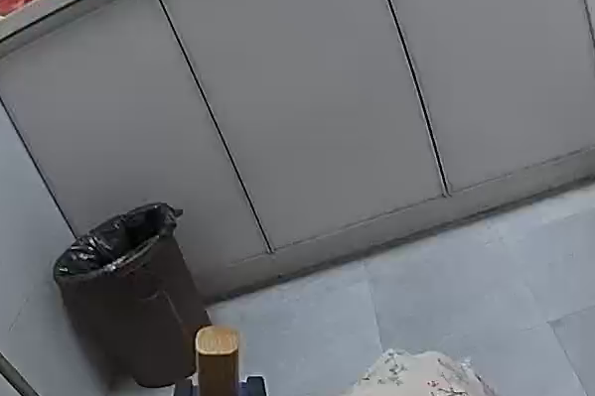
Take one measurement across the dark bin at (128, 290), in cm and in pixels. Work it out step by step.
Real size ≈ 35.9 cm
Edge pixels: (109, 219), (155, 386)
Size in pixels = √((155 - 109)² + (386 - 219)²) = 173 px
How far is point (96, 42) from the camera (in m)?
1.137
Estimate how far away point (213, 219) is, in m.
1.313
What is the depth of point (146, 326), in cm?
115.9
